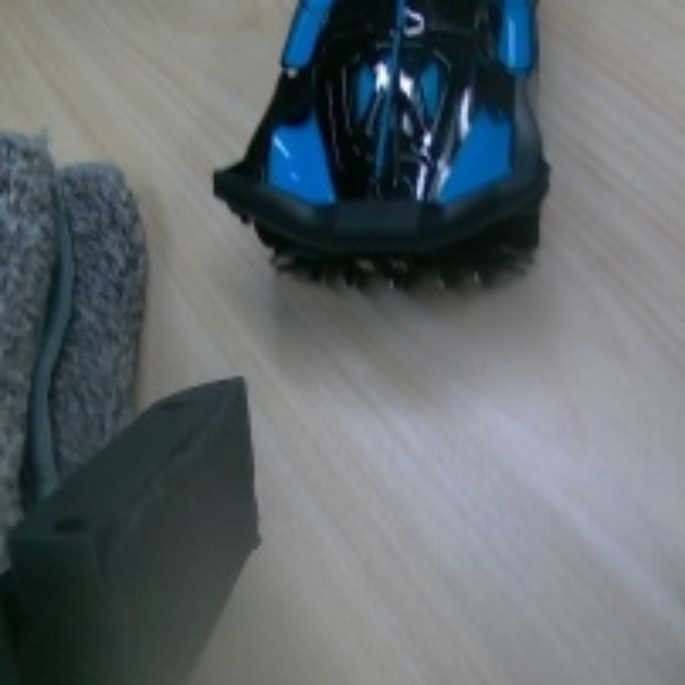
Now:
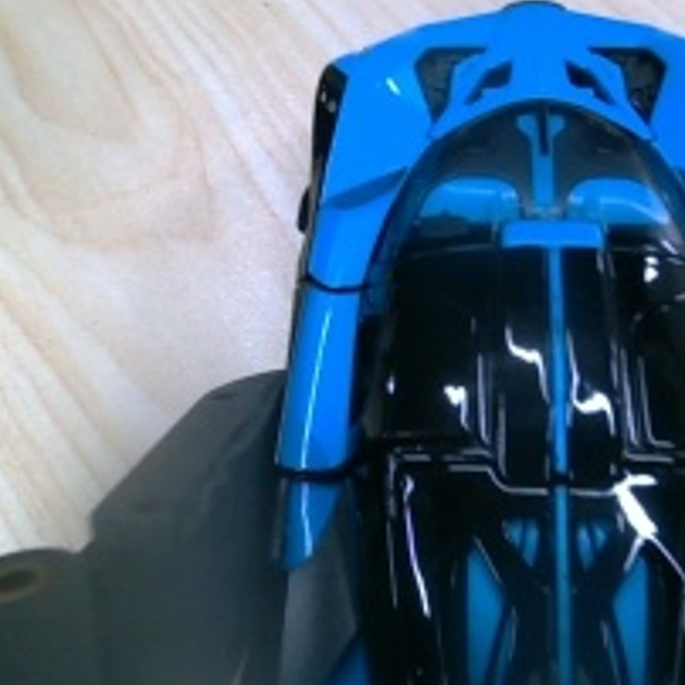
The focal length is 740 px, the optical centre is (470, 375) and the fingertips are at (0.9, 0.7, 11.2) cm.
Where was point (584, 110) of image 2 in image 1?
out of view
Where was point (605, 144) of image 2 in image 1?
out of view
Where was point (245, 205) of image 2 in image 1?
[277, 14]
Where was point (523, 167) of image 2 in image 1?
out of view
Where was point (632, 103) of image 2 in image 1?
out of view
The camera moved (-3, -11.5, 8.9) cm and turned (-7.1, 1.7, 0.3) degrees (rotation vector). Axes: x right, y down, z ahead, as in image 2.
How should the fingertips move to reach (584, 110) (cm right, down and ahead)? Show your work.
In image 1: out of view, so can't triangulate
Depth ~ 8.3 cm
Right of the camera = (x - centre x) * depth / focal length = (584 - 470) * 8.3 / 740 = 1.3 cm
Down from the camera = (y - centre y) * depth / focal length = (110 - 375) * 8.3 / 740 = -3.0 cm
Offset = (right, down, depth) - fingertips = (1.3, -3.0, 8.3) - (0.9, 0.7, 11.2) = (0.4, -3.7, -2.9) cm
Between the fingers? no
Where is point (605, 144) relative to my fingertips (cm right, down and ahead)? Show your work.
In image 1: out of view, so can't triangulate
Depth ~ 8.2 cm
Right of the camera = (x - centre x) * depth / focal length = (605 - 470) * 8.2 / 740 = 1.5 cm
Down from the camera = (y - centre y) * depth / focal length = (144 - 375) * 8.2 / 740 = -2.6 cm
Offset = (right, down, depth) - fingertips = (1.5, -2.6, 8.2) - (0.9, 0.7, 11.2) = (0.6, -3.3, -3.0) cm
Between the fingers? no
